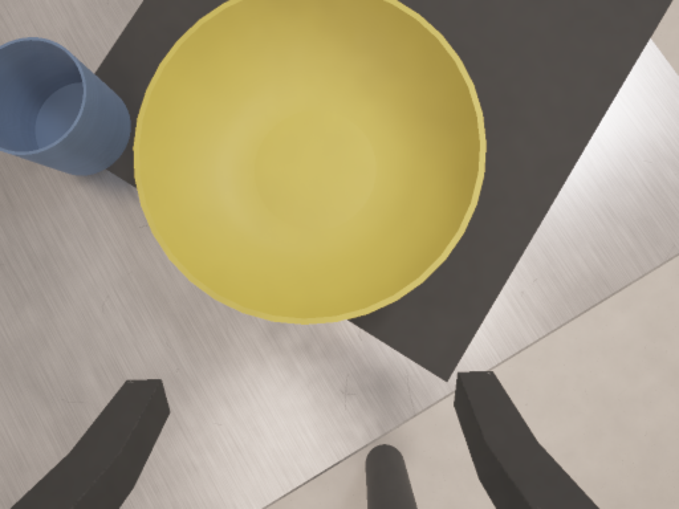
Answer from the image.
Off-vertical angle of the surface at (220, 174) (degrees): 60°
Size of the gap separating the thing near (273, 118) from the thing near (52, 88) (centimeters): 3 cm
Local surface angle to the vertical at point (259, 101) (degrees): 60°
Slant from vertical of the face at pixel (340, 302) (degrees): 30°
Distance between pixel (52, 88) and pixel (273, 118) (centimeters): 14 cm
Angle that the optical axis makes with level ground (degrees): 85°
